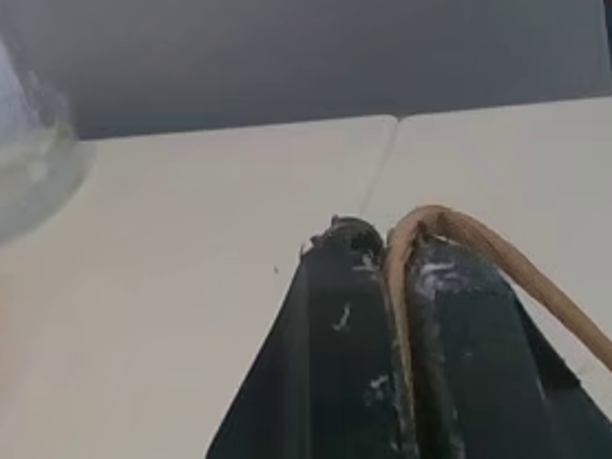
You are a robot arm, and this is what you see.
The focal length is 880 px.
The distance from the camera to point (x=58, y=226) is 67.1 centimetres.
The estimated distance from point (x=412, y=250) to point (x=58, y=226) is 61.9 centimetres.
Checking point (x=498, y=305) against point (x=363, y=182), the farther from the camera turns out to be point (x=363, y=182).
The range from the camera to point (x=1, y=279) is 62.6 centimetres.
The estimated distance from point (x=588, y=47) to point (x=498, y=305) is 71.9 centimetres.
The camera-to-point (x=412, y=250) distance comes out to 8.4 centimetres.
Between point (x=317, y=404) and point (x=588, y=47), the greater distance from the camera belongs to point (x=588, y=47).
